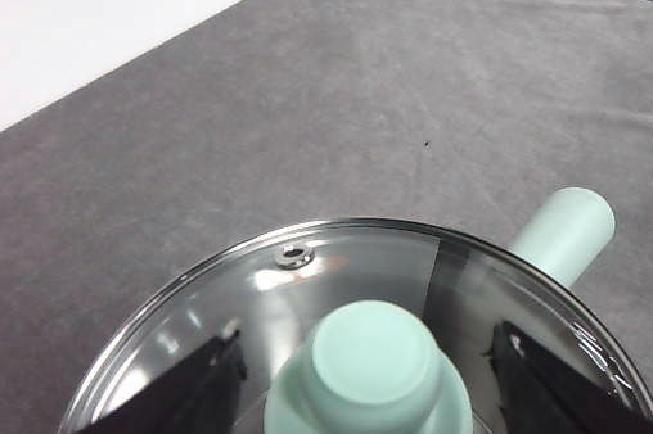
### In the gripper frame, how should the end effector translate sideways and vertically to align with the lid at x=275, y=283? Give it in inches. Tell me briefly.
Shift 1.3 inches left and 1.1 inches down.

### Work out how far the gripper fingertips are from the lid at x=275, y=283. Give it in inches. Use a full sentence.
From the fingertips, the distance to the lid at x=275, y=283 comes to 3.5 inches.

